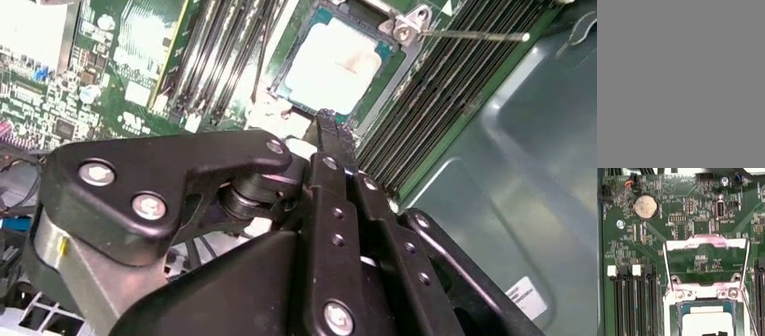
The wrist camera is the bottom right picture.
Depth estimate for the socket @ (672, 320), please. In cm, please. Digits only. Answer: 23.0
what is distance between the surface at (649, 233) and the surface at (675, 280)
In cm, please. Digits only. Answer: 4.8
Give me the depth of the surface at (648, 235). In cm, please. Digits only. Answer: 23.1
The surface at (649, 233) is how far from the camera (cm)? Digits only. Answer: 23.1
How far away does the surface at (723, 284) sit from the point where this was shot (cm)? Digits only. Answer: 22.5
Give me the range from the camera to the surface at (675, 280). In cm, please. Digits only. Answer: 23.1
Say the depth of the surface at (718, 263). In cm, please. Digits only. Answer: 22.8
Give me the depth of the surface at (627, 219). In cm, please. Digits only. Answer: 23.2
